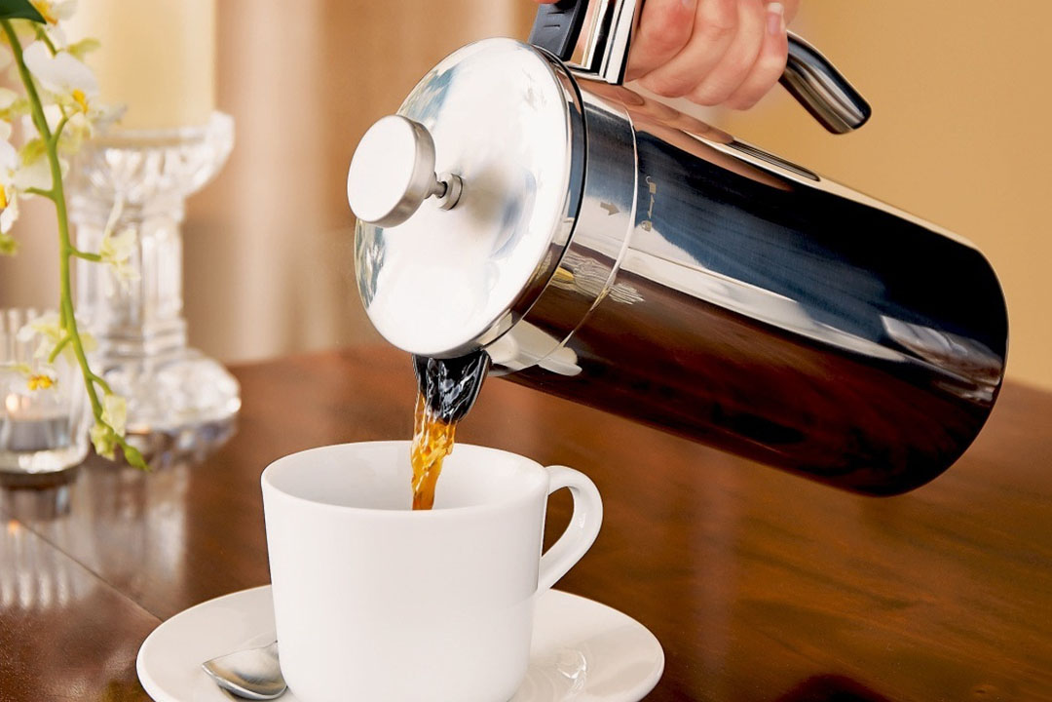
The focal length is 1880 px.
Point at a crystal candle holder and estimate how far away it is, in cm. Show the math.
Location: (157, 263)
Edge pixels: (138, 131), (160, 431)
Size in pixels = sqrt((160 - 138)^2 + (431 - 131)^2) = 301 px
Physical size: about 14.8 cm
Distance = focal length * physical size / size in pixels = 1880 * 14.8 / 301 = 92.4 cm
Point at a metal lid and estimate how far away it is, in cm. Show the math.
Location: (481, 194)
Edge pixels: (411, 352), (525, 45)
Size in pixels = sqrt((525 - 411)^2 + (352 - 45)^2) = 327 px
Physical size: about 9.5 cm
Distance = focal length * physical size / size in pixels = 1880 * 9.5 / 327 = 54.6 cm
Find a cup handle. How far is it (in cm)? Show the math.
Location: (576, 527)
Edge pixels: (543, 592), (582, 474)
Size in pixels = sqrt((582 - 543)^2 + (592 - 474)^2) = 124 px
Physical size: about 3.9 cm
Distance = focal length * physical size / size in pixels = 1880 * 3.9 / 124 = 59.1 cm
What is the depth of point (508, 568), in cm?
55.4
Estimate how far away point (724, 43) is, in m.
0.728
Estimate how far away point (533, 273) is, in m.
0.535
